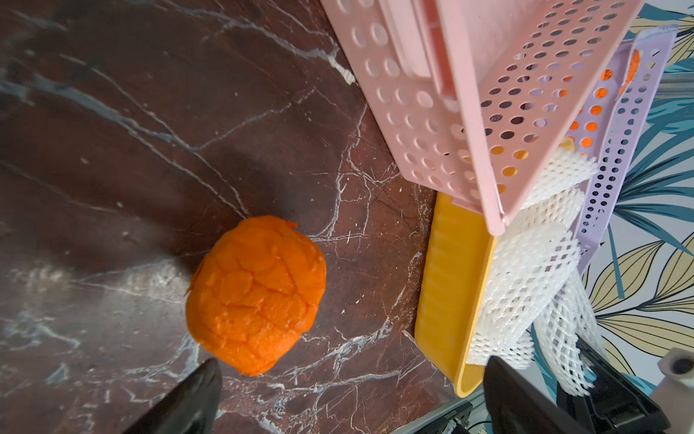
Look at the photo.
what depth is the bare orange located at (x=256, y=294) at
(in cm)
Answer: It's 10.2 centimetres away.
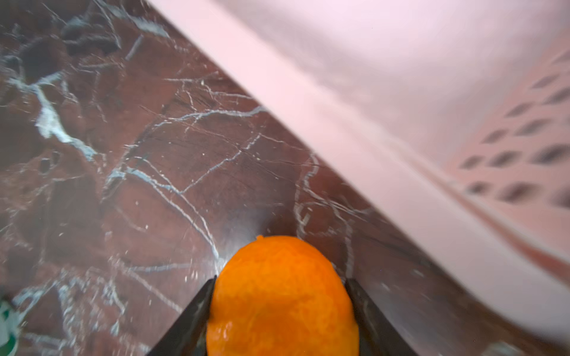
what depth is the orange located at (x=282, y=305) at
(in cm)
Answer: It's 6.8 centimetres away.
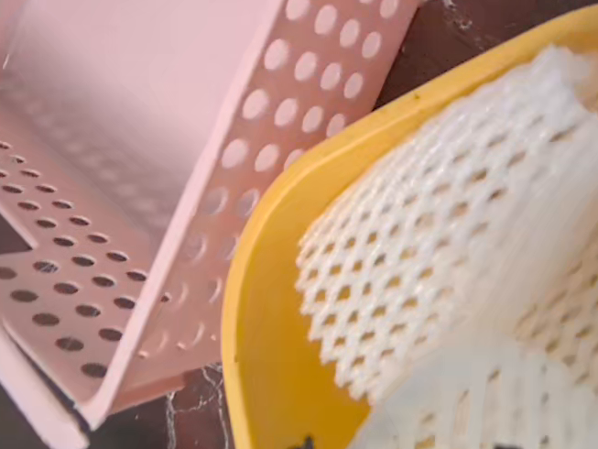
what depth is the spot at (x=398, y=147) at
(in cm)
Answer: It's 15.5 centimetres away.
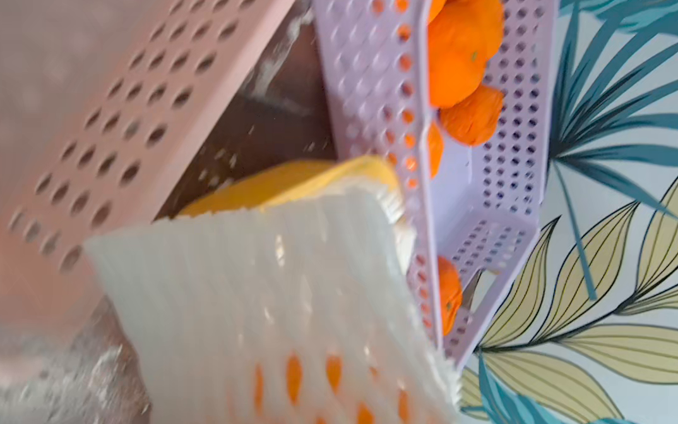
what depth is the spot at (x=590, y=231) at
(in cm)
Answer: It's 62.7 centimetres away.
